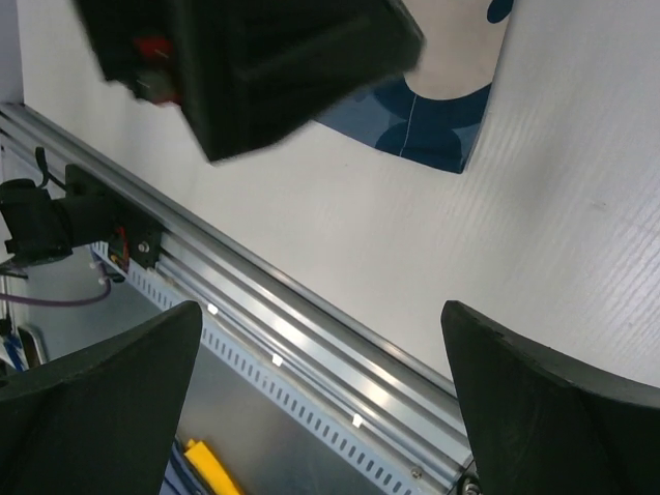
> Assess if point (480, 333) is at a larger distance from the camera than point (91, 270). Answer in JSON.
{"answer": false}
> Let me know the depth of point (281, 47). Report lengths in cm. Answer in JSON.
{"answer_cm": 10.5}
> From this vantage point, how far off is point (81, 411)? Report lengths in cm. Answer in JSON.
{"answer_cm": 7.6}
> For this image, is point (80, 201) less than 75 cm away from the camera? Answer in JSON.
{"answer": true}
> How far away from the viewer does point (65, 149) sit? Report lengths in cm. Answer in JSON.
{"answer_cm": 56.2}
